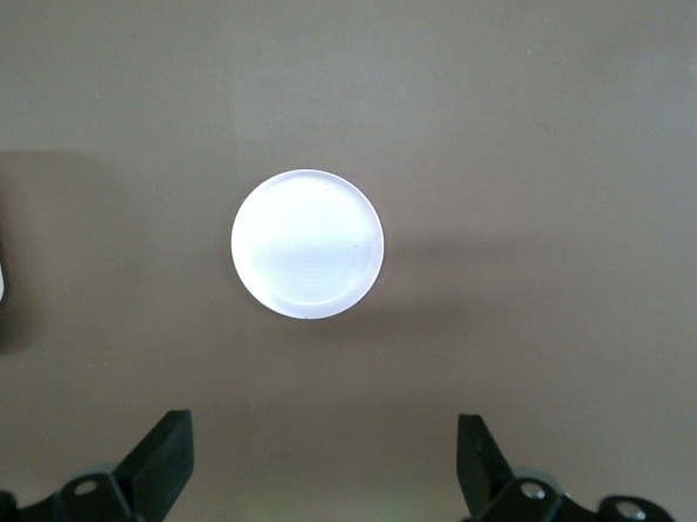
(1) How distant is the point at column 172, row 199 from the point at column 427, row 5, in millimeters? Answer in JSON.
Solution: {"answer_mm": 379}
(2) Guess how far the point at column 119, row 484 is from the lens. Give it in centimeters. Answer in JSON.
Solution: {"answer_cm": 11.6}
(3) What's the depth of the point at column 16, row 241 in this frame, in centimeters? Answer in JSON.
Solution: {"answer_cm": 57.7}
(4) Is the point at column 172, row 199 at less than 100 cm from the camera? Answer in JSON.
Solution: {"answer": true}
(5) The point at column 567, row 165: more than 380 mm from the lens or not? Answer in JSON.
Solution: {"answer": true}
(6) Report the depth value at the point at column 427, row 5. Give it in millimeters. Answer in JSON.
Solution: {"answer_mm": 509}
